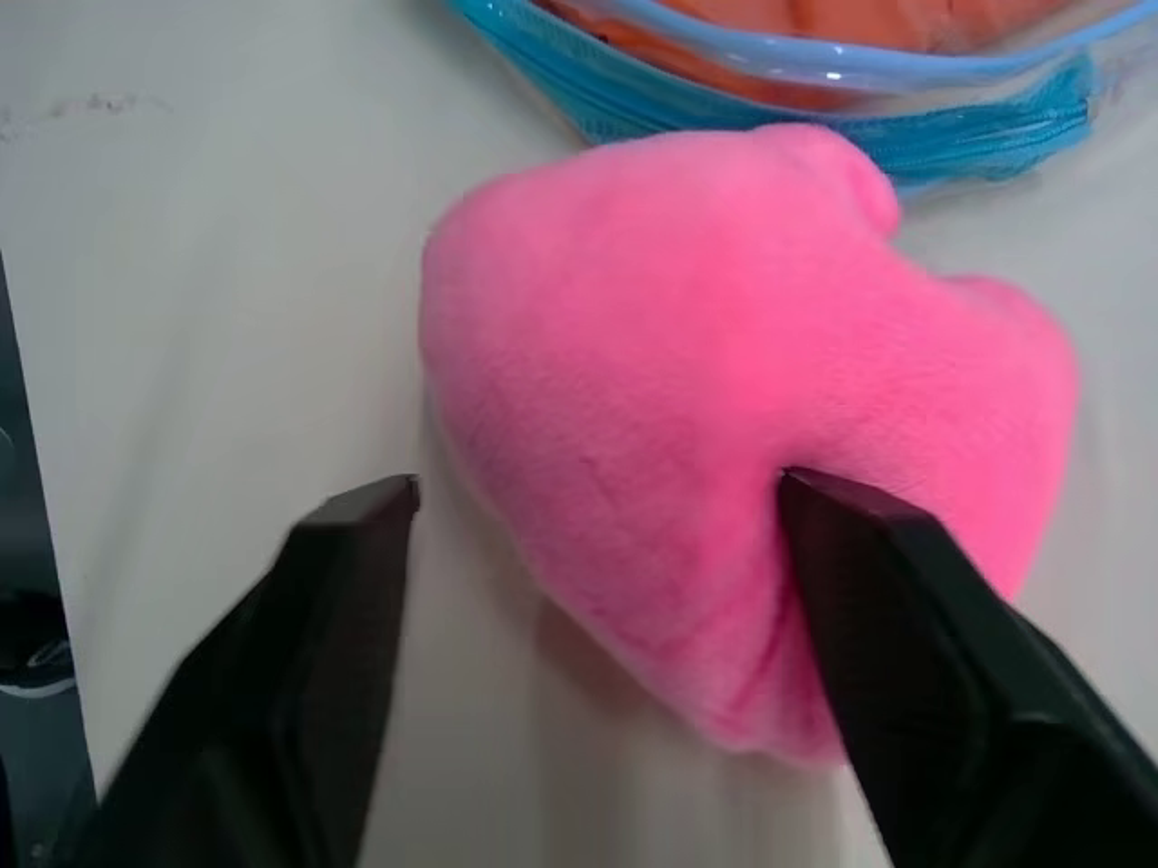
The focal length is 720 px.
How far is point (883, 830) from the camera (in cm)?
7.1
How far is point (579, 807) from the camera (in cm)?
11.0
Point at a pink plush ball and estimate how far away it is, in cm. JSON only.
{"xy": [670, 320], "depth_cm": 8.8}
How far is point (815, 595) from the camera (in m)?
0.085
